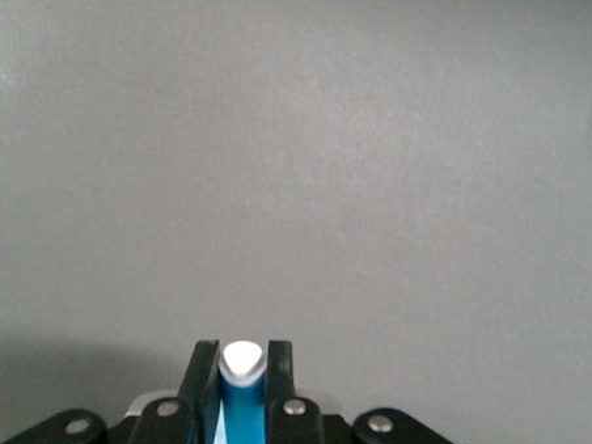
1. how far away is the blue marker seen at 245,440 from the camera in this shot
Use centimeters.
about 15.3 centimeters
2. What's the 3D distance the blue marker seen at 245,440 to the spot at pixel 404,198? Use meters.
about 0.206 meters
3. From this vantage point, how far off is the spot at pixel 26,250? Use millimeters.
about 284 millimeters
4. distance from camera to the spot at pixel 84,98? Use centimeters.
about 29.1 centimeters
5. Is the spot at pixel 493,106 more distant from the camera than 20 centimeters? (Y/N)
Y
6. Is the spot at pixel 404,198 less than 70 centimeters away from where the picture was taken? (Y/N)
Y
